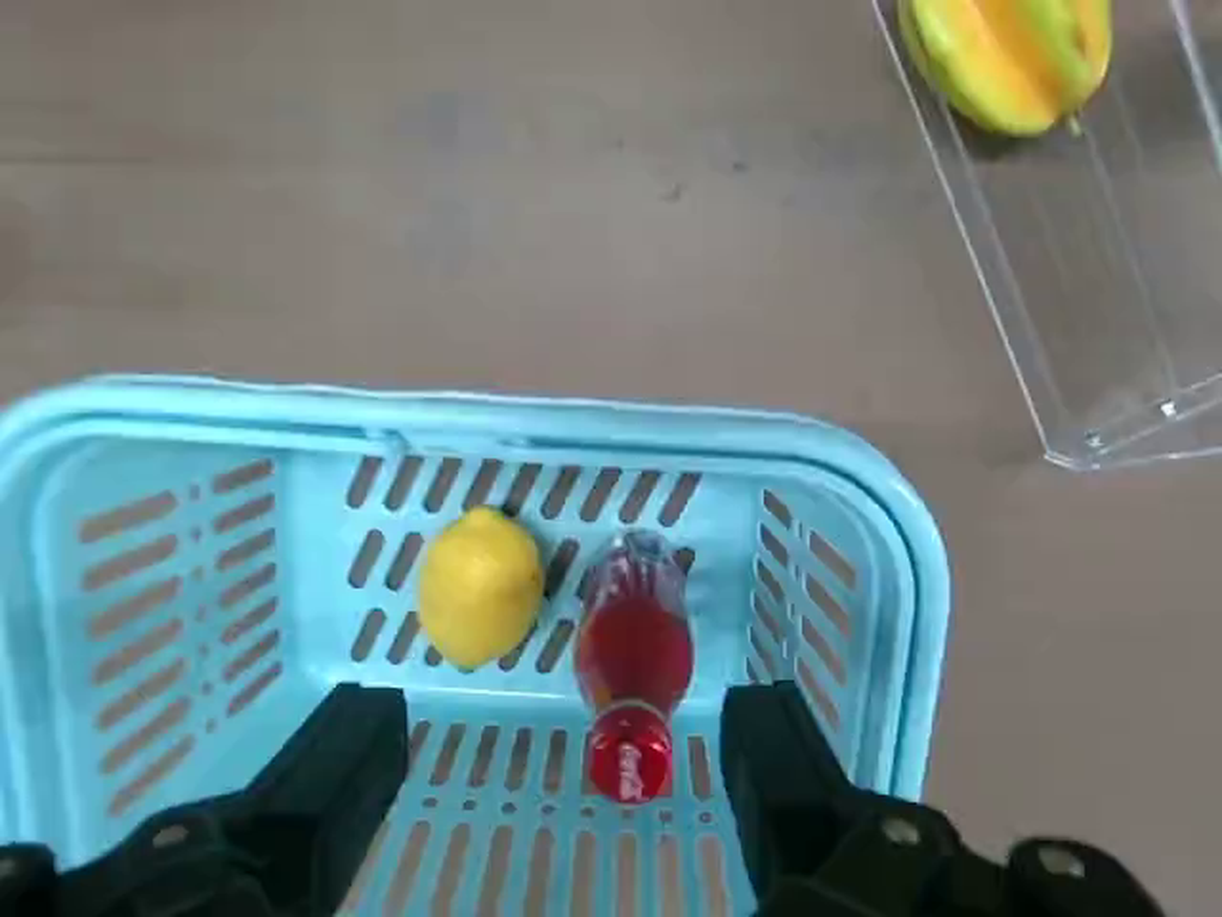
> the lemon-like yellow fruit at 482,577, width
2.7 inches
